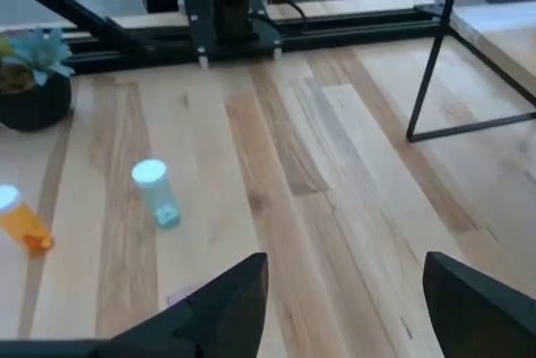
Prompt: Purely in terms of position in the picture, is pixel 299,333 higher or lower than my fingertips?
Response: lower

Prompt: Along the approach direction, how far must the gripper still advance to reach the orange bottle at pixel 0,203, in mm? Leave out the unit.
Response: 155

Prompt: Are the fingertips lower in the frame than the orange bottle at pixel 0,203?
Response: yes

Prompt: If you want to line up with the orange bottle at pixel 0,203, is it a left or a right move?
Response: left

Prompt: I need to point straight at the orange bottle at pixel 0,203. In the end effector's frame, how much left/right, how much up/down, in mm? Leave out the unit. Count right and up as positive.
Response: -243, -37

